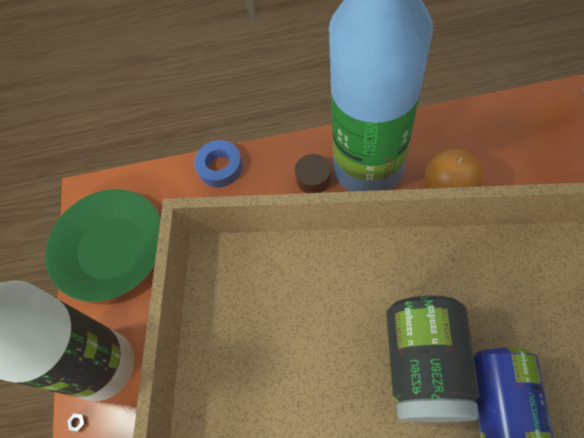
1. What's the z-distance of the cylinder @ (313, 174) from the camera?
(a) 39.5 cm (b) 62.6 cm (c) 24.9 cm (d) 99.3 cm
b
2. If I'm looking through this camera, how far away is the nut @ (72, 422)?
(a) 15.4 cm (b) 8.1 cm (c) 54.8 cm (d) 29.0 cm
c
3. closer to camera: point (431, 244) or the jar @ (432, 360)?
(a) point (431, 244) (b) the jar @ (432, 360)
b
